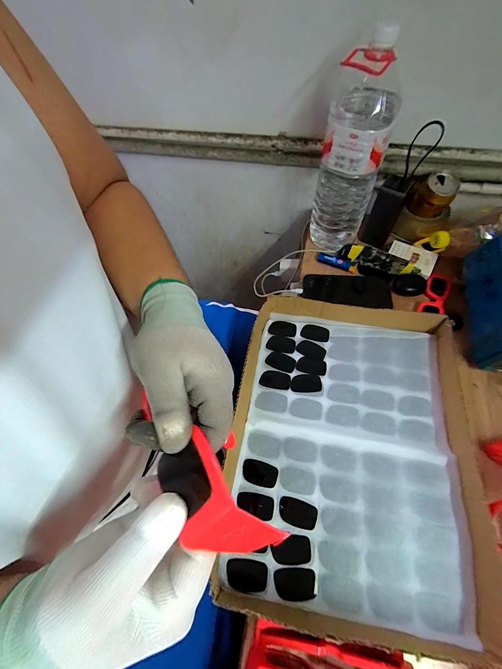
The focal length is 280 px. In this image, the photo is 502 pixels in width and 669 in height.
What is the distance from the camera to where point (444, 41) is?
0.403 m

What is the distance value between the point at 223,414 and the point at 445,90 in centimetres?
74.9

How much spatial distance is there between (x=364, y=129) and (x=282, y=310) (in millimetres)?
291

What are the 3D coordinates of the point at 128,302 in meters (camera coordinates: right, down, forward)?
(-0.122, -0.032, 0.281)

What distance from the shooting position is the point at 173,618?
15.9cm

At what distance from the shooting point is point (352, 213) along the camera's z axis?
1.739 ft

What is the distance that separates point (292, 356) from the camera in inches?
19.07

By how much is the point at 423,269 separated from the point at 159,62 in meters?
0.632

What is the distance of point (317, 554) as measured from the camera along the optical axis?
350 mm

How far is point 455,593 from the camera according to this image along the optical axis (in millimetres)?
323

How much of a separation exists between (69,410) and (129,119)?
0.652 meters

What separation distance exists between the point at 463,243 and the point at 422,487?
501mm

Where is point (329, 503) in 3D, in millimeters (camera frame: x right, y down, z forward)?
(103, 224, 373)

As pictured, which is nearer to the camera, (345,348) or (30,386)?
(30,386)

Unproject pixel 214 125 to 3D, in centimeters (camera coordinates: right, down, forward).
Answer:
(-7.7, -45.0, 60.6)

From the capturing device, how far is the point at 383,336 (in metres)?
0.487

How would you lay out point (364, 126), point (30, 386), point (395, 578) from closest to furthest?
point (30, 386) → point (395, 578) → point (364, 126)

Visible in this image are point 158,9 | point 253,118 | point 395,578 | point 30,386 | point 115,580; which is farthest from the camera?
point 253,118

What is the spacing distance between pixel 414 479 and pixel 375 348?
0.199m

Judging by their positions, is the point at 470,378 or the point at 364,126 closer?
the point at 364,126

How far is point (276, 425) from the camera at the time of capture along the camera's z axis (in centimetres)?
42.4

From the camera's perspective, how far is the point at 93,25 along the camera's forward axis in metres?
0.500

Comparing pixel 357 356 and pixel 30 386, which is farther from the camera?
pixel 357 356
